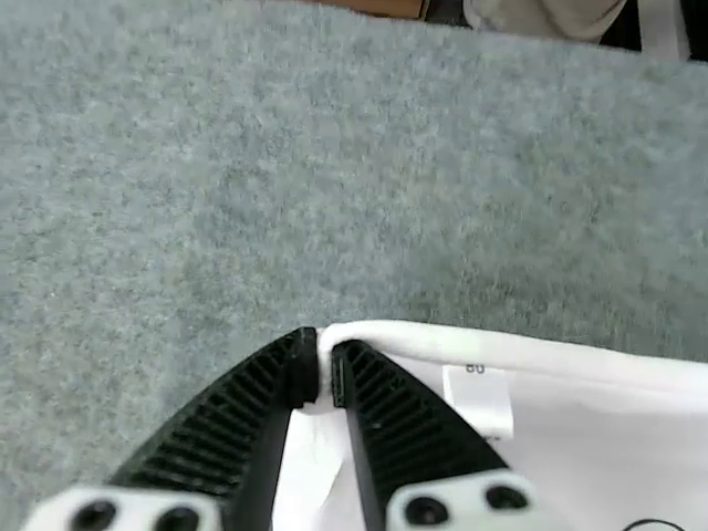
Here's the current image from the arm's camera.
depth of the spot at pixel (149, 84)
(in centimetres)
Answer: around 27.6 cm
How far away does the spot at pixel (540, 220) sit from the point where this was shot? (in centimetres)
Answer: around 24.6 cm
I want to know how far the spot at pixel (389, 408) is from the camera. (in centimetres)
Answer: around 9.9 cm
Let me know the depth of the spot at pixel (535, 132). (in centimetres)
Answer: around 25.8 cm
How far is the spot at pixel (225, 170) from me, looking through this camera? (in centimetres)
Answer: around 26.1 cm
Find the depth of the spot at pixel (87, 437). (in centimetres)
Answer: around 22.9 cm
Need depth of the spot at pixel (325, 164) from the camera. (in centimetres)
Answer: around 25.9 cm
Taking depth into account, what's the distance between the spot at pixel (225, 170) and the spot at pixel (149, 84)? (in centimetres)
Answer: around 6.8 cm
